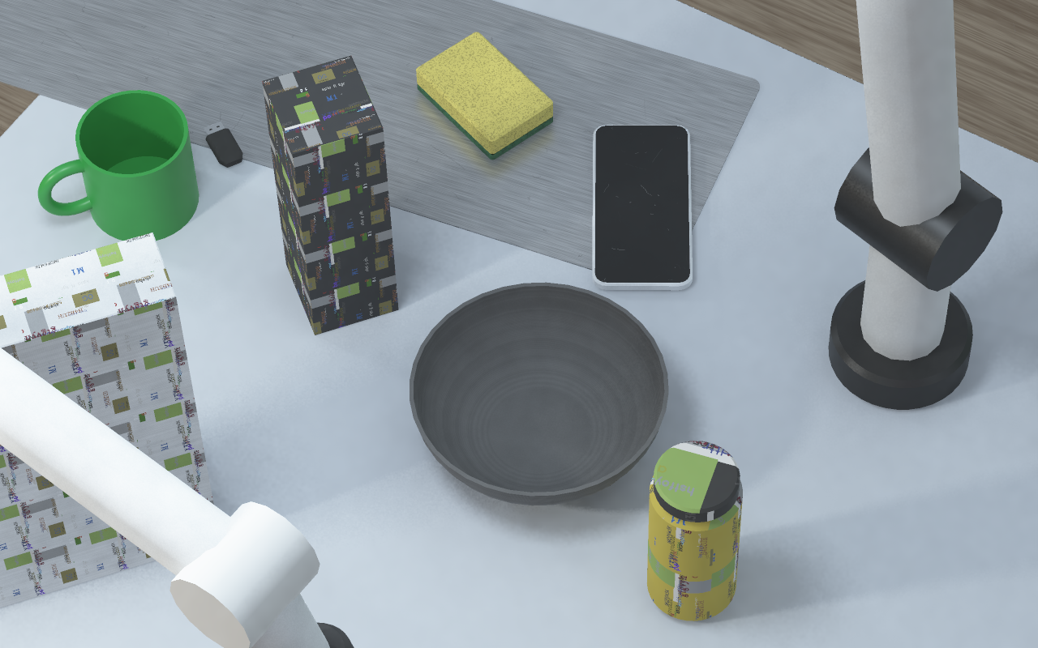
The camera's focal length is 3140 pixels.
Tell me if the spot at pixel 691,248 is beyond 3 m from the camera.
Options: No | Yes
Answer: No
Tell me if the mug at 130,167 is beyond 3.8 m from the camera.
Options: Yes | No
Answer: No
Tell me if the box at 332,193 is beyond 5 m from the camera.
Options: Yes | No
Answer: No
